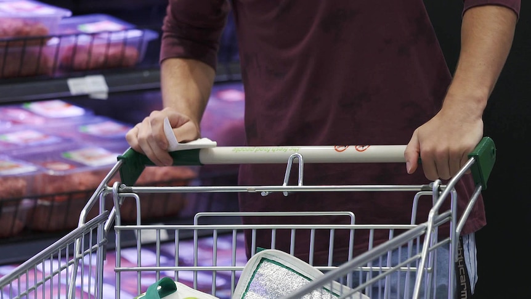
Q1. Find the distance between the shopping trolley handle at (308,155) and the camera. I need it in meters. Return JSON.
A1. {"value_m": 1.49}

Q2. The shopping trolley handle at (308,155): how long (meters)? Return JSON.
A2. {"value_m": 0.51}

